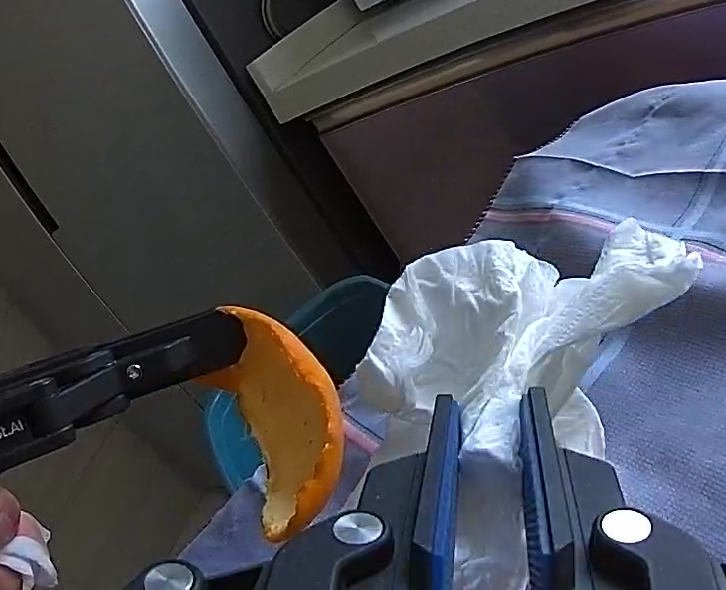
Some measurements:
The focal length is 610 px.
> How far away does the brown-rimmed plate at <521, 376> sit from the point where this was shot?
brown-rimmed plate not visible
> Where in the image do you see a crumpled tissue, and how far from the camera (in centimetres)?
<479, 310>, 12.6 centimetres
